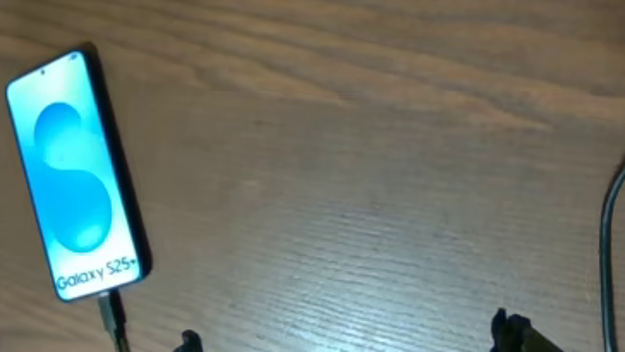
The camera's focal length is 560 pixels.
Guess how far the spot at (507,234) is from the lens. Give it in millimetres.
It's roughly 288 millimeters from the lens.
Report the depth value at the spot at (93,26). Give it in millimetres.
Estimated at 376 millimeters.
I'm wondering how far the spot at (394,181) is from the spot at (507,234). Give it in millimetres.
I'd say 66 millimeters.
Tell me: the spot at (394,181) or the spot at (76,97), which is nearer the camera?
The spot at (394,181), I think.
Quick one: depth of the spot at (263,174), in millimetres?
The spot at (263,174) sits about 335 millimeters away.
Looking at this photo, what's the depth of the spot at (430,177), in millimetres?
It's roughly 301 millimeters from the lens.
